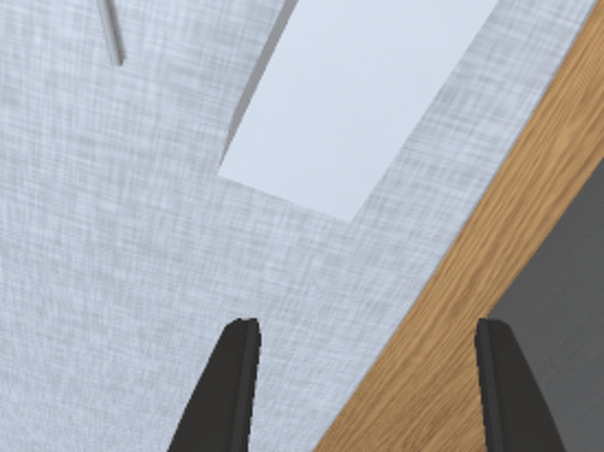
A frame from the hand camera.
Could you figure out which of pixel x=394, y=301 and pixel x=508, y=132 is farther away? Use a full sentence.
Of the pair pixel x=394, y=301 and pixel x=508, y=132, the one farther out is pixel x=394, y=301.
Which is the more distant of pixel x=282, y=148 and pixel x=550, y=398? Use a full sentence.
Of pixel x=282, y=148 and pixel x=550, y=398, the one sitting further away is pixel x=550, y=398.
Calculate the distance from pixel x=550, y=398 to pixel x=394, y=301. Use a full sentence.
Pixel x=394, y=301 lies at a distance from pixel x=550, y=398 of about 1202 millimetres.
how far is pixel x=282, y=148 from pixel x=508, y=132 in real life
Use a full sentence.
The actual distance between pixel x=508, y=132 and pixel x=282, y=148 is close to 75 millimetres.
